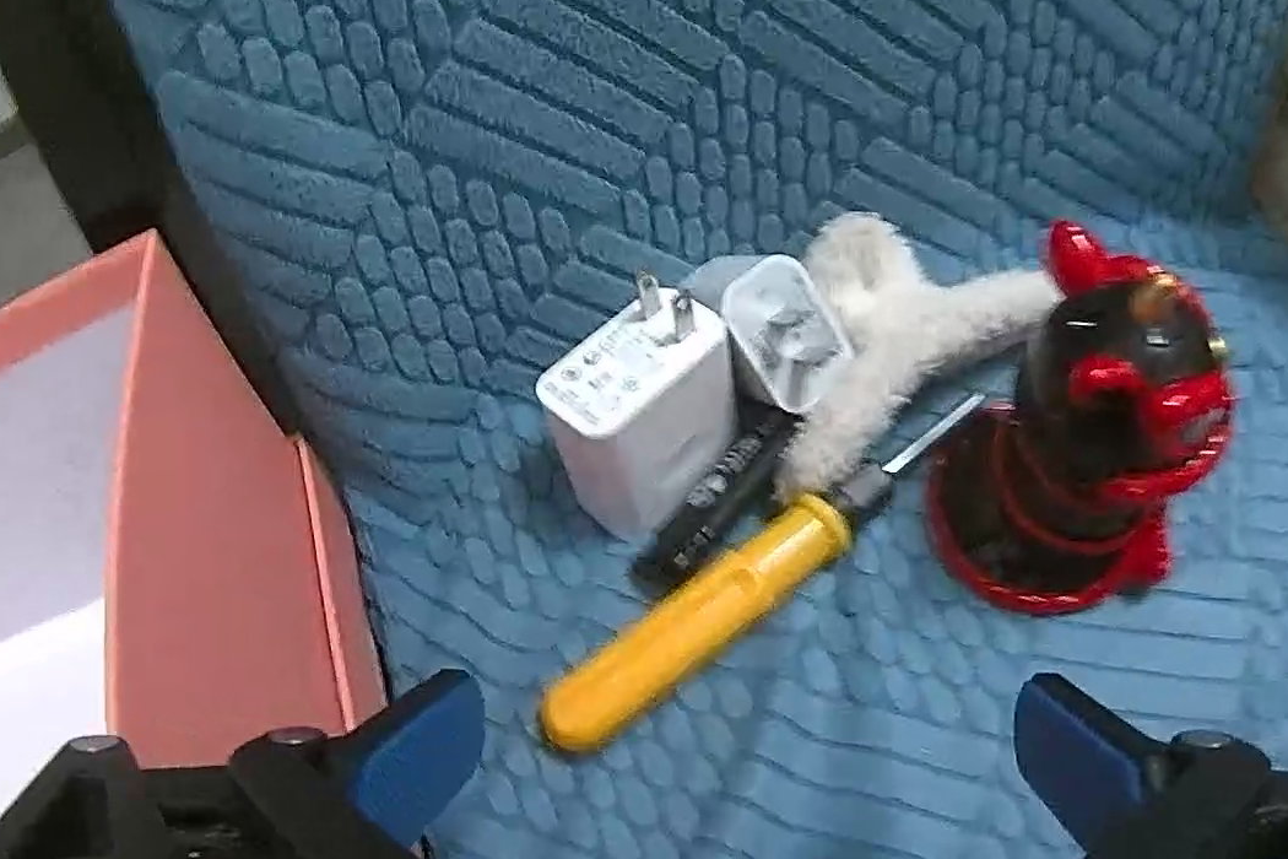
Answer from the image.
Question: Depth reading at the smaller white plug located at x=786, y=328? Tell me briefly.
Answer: Somewhere near 25.0 centimeters.

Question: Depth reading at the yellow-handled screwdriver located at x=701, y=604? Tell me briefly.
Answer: Somewhere near 23.4 centimeters.

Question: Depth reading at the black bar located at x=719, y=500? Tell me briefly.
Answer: Somewhere near 25.8 centimeters.

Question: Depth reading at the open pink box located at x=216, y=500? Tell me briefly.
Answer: Somewhere near 17.3 centimeters.

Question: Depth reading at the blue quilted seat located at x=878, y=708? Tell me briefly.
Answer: Somewhere near 23.2 centimeters.

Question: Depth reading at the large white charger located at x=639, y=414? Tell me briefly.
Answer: Somewhere near 23.1 centimeters.

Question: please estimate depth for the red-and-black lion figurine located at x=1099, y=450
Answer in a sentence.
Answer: I'd estimate 20.5 centimeters.

